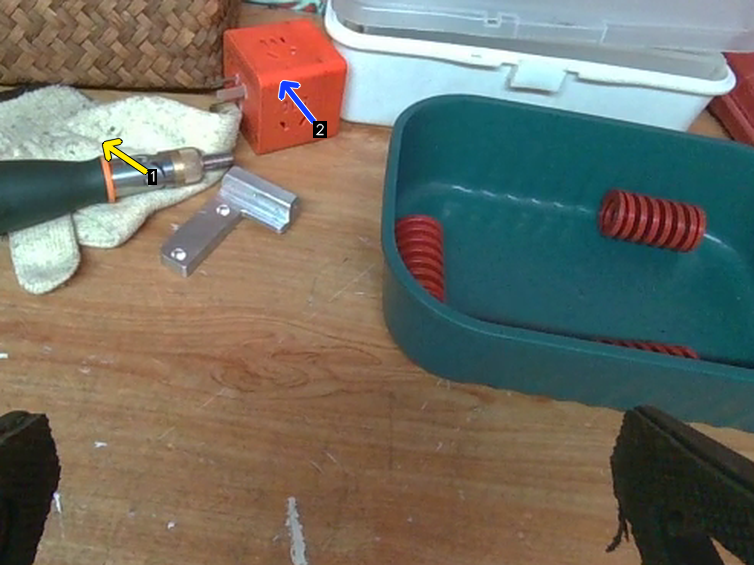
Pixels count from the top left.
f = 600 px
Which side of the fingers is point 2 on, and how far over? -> left 0.032 m
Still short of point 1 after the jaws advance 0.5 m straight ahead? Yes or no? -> no
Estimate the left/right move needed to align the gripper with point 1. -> left 0.140 m
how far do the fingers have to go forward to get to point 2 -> 0.279 m
